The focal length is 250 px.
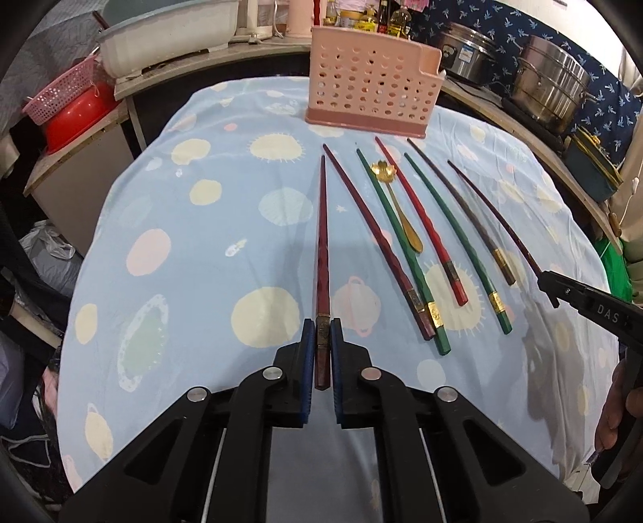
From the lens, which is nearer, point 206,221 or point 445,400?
point 445,400

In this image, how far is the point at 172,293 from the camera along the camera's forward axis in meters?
0.157

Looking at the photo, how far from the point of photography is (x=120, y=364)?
4.70 inches

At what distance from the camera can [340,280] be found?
182 millimetres

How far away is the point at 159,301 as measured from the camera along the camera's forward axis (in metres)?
0.152

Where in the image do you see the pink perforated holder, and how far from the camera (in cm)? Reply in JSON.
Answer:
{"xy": [371, 81], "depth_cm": 25.5}

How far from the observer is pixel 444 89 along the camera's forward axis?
1.777 ft

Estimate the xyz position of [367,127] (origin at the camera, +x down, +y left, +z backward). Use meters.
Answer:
(-0.193, -0.064, -0.315)

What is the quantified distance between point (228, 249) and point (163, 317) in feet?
0.241

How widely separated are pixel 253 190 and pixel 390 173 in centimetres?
14.5

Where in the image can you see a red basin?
[76, 117]

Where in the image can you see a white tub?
[160, 36]

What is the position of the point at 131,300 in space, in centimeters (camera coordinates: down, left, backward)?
(3.0, 14.6, -14.7)

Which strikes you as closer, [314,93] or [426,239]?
[426,239]

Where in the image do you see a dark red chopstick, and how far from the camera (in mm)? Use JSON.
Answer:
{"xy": [322, 241], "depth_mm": 192}

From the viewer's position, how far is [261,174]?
0.781 ft

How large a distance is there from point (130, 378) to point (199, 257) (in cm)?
10.9

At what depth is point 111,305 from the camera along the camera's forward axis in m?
0.141

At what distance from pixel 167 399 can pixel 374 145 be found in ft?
1.106

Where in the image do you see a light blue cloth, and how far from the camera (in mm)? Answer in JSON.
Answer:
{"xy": [200, 241], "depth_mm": 186}

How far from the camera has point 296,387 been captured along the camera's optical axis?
6.9 cm

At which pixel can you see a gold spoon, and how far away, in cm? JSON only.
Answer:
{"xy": [397, 205], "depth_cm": 23.3}

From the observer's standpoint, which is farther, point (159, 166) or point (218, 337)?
point (159, 166)
